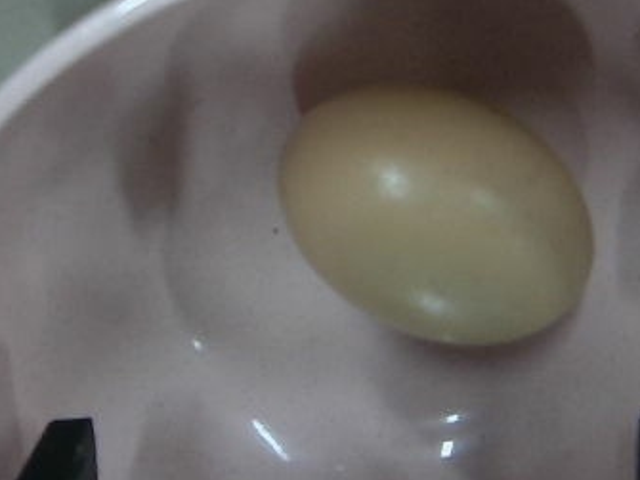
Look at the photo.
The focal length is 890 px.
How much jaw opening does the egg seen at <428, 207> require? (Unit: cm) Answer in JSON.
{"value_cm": 5.6}

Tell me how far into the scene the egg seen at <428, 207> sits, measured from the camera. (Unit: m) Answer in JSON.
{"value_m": 0.144}

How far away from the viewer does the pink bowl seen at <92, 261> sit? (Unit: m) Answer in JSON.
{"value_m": 0.163}

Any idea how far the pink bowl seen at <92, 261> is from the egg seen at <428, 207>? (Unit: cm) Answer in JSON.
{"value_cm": 6.3}

